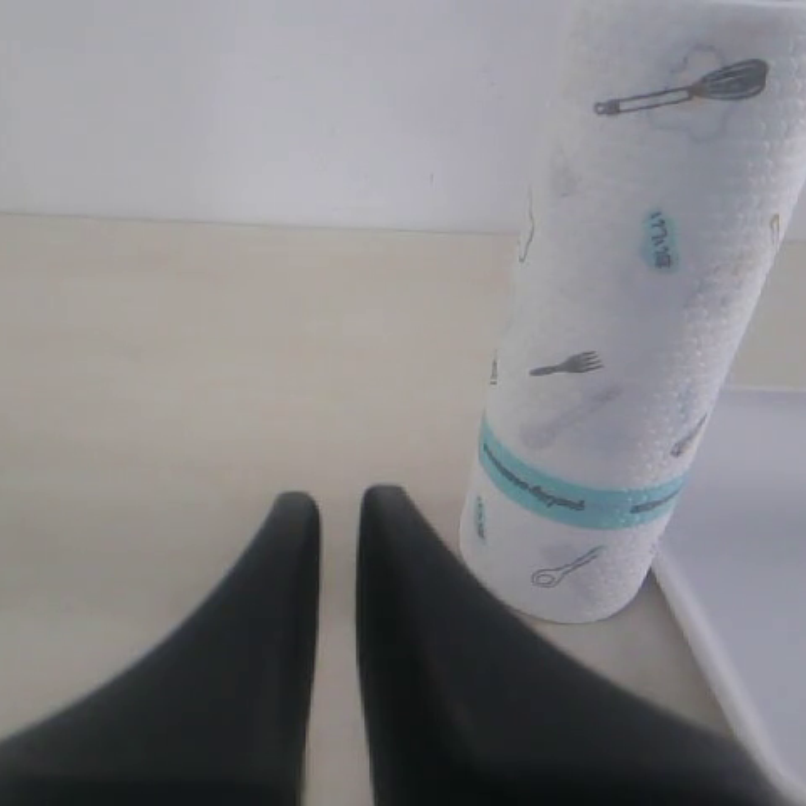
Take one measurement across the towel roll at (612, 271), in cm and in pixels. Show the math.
Physical size ≈ 7.8 cm
Edges: (521, 234), (746, 326)
Size in the image = sqrt((746 - 521)^2 + (326 - 234)^2) = 243 px
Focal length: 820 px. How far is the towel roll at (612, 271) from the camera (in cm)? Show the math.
Depth = focal length * physical size / size in the image = 820 * 7.8 / 243 = 26.3 cm
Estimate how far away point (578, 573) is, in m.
0.328
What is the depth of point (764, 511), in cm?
41.0
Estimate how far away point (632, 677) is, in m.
0.324
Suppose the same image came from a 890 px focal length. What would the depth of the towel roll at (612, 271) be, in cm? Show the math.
Depth = focal length * physical size / size in the image = 890 * 7.8 / 243 = 28.6 cm
